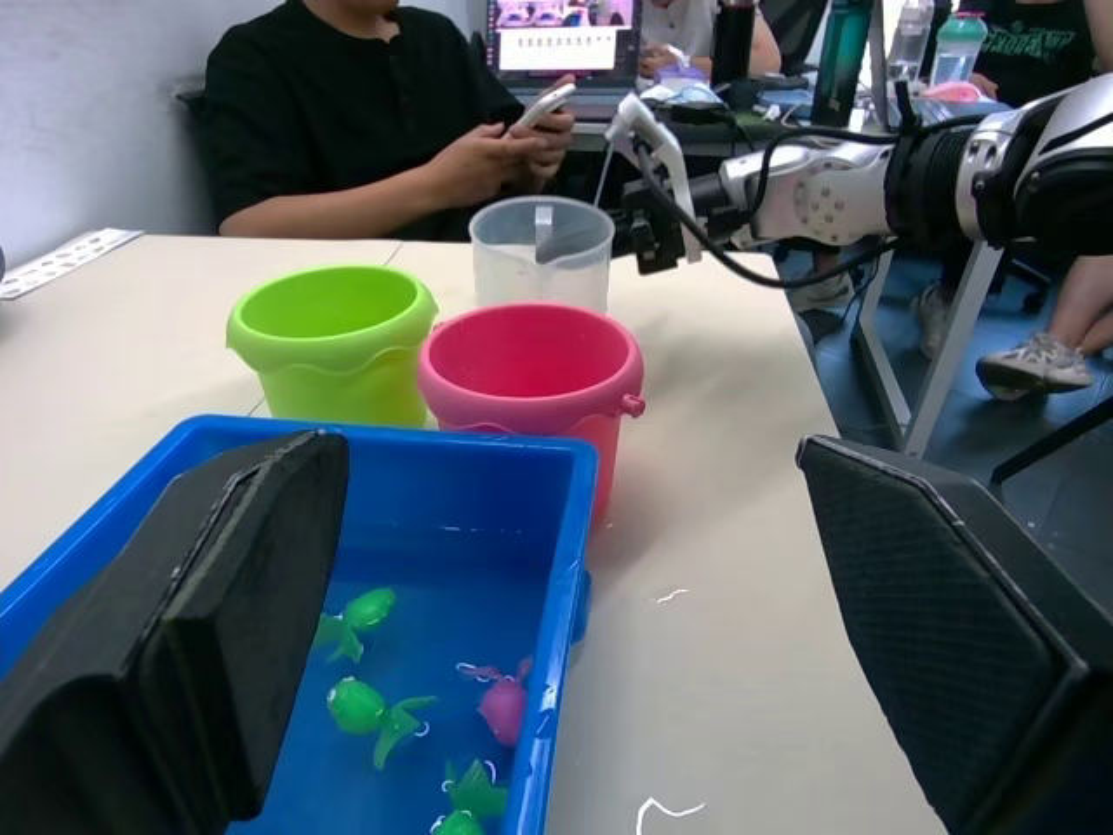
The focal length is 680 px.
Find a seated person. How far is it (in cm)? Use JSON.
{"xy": [376, 112], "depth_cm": 96.2}
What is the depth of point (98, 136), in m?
0.789
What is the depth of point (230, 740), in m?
0.064
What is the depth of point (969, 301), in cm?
120.3
